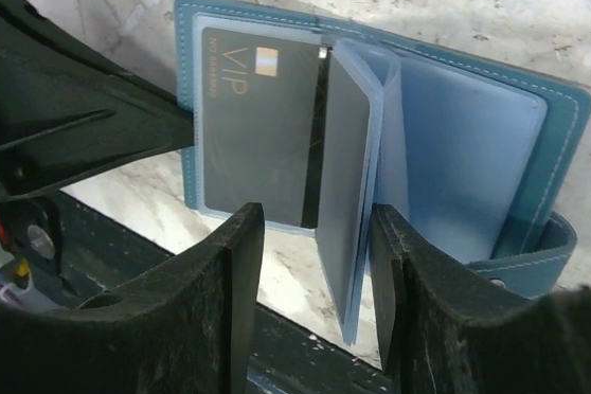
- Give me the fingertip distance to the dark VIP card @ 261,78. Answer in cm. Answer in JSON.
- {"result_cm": 6.3}
